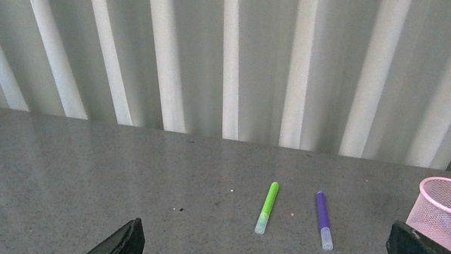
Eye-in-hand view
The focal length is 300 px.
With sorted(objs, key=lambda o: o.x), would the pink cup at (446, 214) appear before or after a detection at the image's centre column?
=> after
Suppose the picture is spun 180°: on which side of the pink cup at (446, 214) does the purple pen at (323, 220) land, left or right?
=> right
